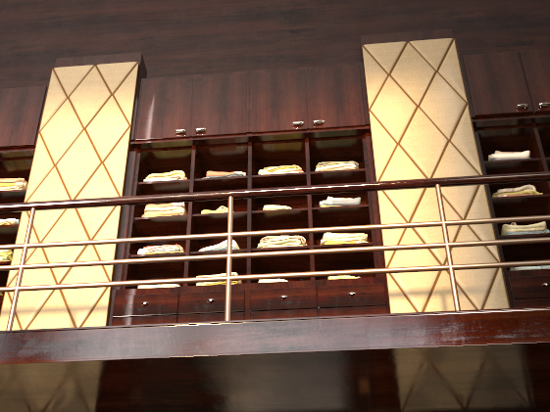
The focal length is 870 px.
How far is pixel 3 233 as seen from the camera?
17.3 ft

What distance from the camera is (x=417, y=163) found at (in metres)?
5.09

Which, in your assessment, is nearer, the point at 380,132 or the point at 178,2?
the point at 380,132

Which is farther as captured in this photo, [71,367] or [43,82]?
[43,82]

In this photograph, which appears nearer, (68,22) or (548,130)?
(548,130)

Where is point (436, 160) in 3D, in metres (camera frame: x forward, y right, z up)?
(5.09, 0.94, 0.27)

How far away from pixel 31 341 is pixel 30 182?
1749mm

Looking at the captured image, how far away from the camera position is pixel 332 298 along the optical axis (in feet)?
15.2

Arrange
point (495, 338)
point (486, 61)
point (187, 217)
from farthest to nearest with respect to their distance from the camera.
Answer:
point (486, 61), point (187, 217), point (495, 338)

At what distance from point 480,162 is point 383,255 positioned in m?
0.93

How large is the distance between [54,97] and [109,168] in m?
0.78

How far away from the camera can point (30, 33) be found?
6.67m

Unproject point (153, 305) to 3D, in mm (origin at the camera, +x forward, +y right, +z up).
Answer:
(4708, -661, -543)

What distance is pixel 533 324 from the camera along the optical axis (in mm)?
3571

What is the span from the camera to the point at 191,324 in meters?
3.69

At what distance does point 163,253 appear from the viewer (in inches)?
197

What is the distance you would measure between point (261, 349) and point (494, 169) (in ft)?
7.60

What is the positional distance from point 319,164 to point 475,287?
1.30 meters

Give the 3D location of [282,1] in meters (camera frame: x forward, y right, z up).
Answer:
(6.65, 0.06, 1.57)

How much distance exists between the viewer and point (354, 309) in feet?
15.1

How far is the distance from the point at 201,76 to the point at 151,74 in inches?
25.9

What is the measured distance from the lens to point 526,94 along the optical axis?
541 centimetres

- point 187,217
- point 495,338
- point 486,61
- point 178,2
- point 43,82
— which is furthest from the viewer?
point 178,2
